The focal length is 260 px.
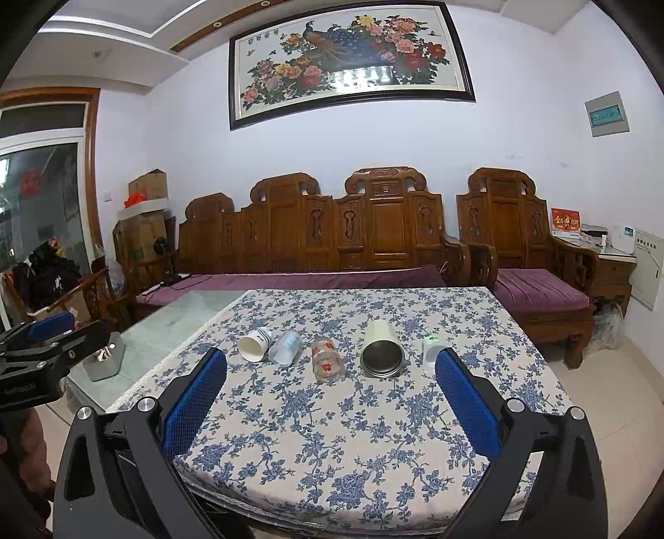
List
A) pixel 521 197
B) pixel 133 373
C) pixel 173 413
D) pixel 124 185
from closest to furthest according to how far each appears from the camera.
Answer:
pixel 173 413 → pixel 133 373 → pixel 521 197 → pixel 124 185

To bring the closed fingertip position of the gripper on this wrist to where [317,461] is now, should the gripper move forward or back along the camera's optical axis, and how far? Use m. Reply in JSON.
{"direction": "forward", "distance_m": 0.188}

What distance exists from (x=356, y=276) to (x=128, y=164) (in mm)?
2519

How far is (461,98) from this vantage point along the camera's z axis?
122.8 cm

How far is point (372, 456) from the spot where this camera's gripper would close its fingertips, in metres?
0.306

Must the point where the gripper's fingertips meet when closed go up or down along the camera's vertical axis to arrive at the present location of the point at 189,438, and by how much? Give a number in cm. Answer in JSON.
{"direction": "down", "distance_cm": 2.1}

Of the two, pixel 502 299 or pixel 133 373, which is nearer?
pixel 133 373

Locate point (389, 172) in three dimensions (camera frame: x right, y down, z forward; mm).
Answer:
(375, -690, 1513)

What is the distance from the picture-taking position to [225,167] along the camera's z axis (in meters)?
1.794

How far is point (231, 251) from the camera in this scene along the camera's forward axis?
1.868 m

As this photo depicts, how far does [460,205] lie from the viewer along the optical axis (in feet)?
4.726

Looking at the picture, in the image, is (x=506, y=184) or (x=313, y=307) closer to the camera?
(x=313, y=307)

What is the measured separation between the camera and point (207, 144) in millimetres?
1767

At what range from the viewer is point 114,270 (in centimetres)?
148.9

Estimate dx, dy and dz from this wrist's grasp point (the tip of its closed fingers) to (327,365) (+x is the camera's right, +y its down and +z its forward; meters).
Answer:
(-0.009, 0.154, 0.414)

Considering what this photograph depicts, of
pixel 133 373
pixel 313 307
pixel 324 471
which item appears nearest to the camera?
pixel 324 471

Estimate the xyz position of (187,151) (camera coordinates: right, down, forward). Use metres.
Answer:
(-1.284, -1.152, 1.827)

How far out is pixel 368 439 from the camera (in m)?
0.351

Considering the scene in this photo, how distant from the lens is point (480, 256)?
101.4cm

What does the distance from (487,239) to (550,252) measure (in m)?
0.496

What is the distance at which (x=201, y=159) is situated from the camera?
1.821m

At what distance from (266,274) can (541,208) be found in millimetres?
1992

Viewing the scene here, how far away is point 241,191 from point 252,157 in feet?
0.918

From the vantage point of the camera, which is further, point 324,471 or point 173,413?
point 324,471

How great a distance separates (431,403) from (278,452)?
283 millimetres

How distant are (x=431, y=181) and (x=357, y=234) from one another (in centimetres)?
61.2

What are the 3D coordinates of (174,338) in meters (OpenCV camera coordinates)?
(-0.518, 0.195, 0.722)
